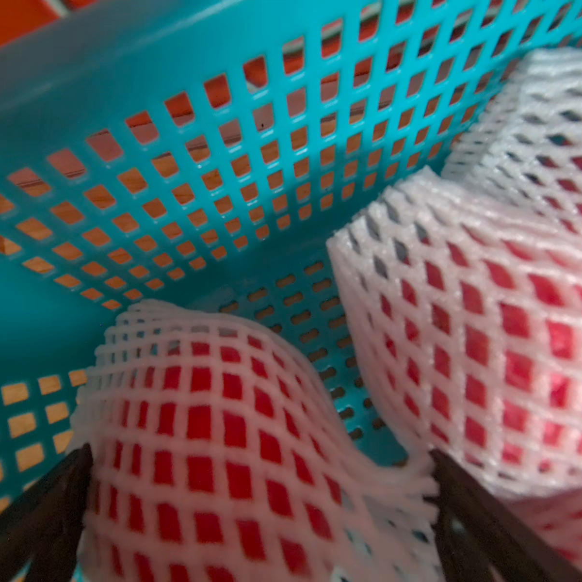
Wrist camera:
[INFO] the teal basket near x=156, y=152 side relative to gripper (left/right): Left.
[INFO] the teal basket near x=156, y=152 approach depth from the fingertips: 4 cm.
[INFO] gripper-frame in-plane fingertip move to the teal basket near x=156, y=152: Left: 3 cm; up: 8 cm.
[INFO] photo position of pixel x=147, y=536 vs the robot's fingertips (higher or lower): Lower.
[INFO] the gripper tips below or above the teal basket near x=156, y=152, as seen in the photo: Below.
